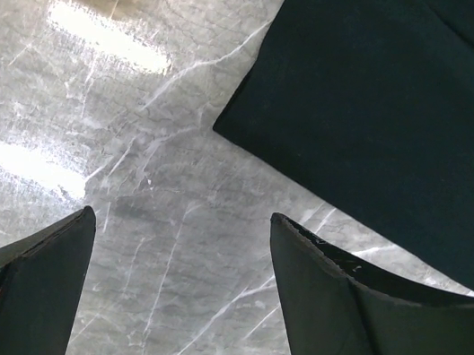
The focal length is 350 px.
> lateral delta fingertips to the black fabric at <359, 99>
Right 4 inches.
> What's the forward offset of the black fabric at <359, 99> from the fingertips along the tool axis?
4 inches.
